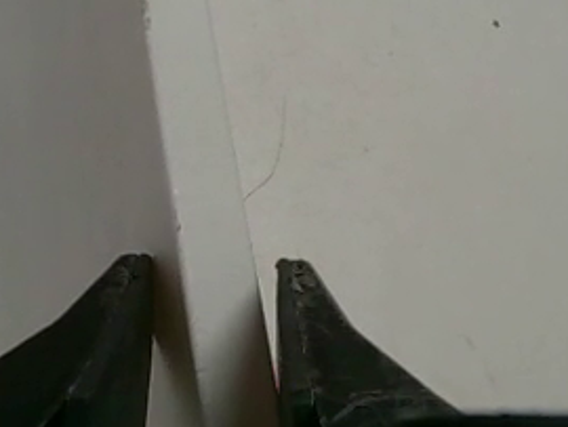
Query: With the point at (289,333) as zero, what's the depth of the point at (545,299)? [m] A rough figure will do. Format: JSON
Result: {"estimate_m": 0.09}
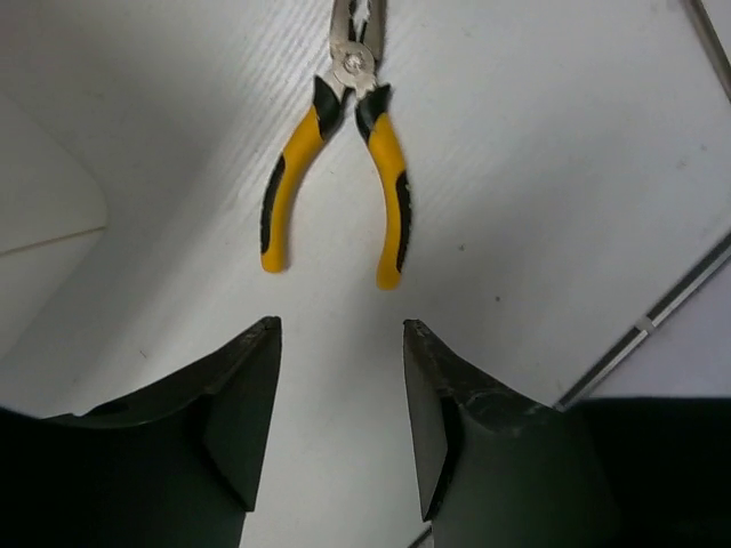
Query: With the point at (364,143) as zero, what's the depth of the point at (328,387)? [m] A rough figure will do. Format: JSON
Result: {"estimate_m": 0.04}
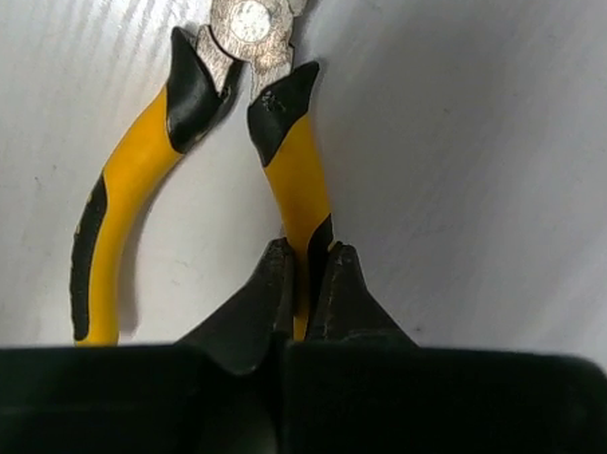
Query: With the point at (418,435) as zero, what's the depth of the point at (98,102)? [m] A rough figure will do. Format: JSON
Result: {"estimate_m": 0.10}
